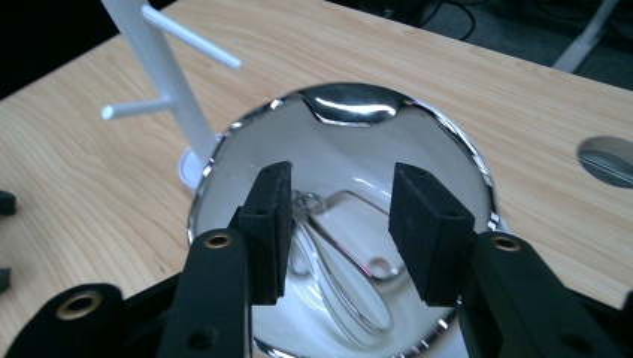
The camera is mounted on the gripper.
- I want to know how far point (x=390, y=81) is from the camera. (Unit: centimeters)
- 31.6 cm
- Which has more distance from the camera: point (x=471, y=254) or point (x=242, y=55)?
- point (x=242, y=55)
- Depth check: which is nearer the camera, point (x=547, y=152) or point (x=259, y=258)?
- point (x=259, y=258)
